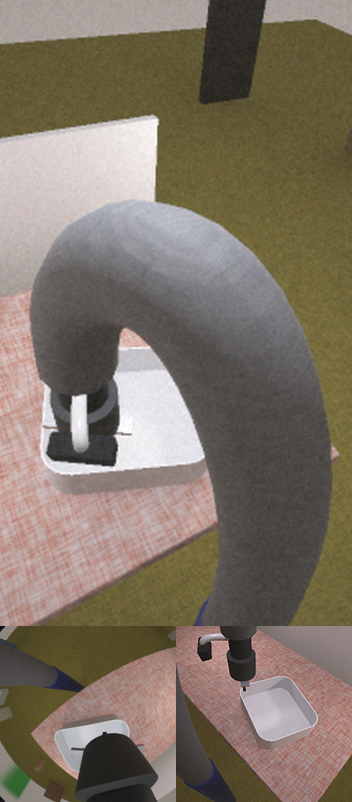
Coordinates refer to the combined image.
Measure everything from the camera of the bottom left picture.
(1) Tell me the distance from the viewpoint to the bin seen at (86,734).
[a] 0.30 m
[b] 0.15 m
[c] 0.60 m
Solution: a
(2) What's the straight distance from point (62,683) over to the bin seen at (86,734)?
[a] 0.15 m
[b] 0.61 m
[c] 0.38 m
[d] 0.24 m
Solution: d
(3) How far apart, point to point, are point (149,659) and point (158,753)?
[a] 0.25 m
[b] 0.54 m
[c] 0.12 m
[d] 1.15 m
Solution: b
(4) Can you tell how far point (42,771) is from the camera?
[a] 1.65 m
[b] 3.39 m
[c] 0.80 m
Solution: a
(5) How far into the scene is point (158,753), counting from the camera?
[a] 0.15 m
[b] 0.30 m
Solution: b
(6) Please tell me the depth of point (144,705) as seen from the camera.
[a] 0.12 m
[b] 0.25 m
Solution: b
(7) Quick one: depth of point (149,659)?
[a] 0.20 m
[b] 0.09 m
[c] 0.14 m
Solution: a
